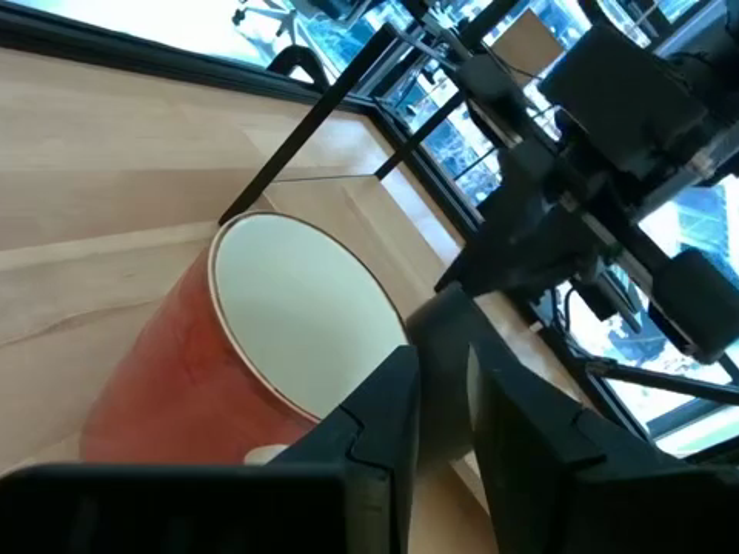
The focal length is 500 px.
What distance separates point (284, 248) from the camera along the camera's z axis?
0.641 feet

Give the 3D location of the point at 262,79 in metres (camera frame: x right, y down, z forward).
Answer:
(-0.117, -0.217, 0.551)

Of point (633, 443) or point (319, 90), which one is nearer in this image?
point (633, 443)

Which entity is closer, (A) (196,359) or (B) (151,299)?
(A) (196,359)

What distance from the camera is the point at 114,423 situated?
194 mm

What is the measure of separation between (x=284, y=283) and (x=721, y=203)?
3.271 metres

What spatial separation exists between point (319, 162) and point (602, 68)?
1.335ft

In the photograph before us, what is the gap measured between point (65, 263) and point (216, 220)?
122 millimetres

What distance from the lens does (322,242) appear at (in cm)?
21.4

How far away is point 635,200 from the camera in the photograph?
0.738 ft

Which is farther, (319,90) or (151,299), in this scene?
(319,90)

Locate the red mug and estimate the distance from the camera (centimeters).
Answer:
[267,347], 15.5 centimeters

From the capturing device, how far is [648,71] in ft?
0.588

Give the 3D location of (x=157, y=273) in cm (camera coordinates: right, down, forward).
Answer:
(-12.7, -0.2, 30.3)

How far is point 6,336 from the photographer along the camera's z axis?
0.221 meters

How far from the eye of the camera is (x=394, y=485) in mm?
62

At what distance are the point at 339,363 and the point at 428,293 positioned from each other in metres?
0.269

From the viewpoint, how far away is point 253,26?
9.984 ft
